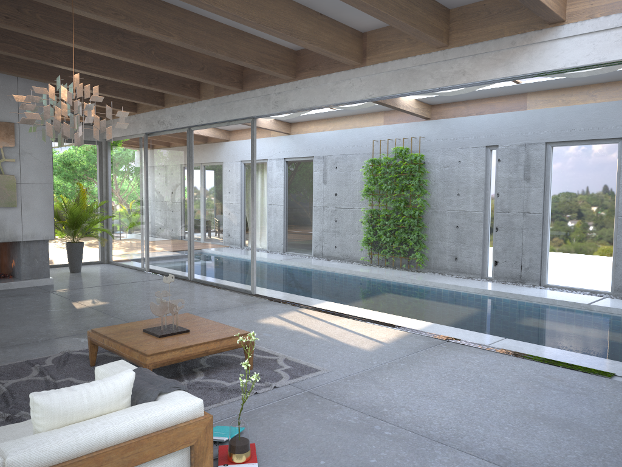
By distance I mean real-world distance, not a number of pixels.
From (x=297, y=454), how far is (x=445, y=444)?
954 millimetres

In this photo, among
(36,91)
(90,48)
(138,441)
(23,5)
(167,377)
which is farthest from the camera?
(90,48)

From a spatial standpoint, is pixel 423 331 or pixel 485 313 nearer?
pixel 423 331

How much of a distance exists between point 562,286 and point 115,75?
793cm

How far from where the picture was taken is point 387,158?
11356 mm

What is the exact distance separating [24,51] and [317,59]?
386cm

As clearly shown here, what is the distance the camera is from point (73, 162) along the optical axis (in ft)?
37.5

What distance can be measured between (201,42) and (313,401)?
428 centimetres

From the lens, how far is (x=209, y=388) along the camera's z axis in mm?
4341

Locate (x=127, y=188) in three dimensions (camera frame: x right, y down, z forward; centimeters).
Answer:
(-382, -94, 1120)

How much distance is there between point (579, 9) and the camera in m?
4.70

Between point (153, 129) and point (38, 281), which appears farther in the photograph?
point (153, 129)

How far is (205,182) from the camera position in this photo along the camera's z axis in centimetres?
927

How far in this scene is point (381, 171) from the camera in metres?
11.4

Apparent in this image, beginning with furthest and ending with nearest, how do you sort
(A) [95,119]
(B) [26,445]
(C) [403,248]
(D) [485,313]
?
1. (C) [403,248]
2. (D) [485,313]
3. (A) [95,119]
4. (B) [26,445]

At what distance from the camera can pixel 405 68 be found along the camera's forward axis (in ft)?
19.8

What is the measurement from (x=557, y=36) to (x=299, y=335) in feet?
12.9

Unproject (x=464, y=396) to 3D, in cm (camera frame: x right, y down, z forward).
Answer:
(122, 129, 428)

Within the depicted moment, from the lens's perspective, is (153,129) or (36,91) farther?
(153,129)

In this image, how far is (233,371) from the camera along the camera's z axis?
4.77 metres

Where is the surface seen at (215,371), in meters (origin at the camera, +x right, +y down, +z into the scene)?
(-0.84, 1.22, 4.77)

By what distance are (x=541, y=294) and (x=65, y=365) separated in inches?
275

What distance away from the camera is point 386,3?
4.87 meters
